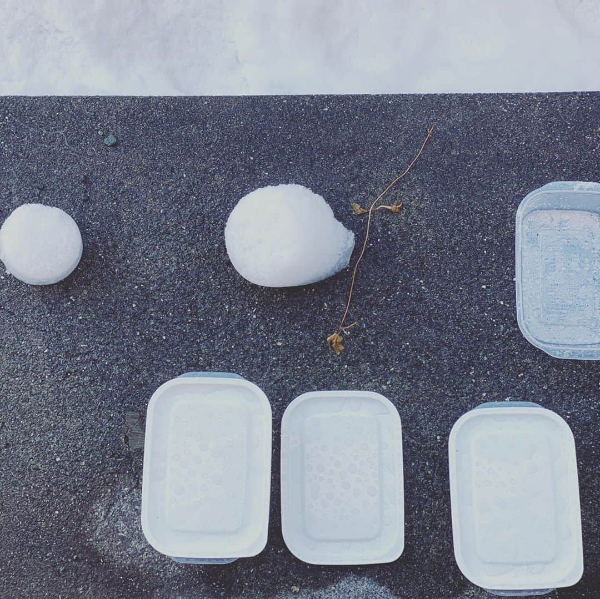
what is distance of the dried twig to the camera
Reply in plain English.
Roughly 29.6 inches from the viewpoint.
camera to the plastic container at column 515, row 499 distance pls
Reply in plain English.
About 26.8 inches.
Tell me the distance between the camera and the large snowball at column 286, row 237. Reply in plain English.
27.3 inches or so.
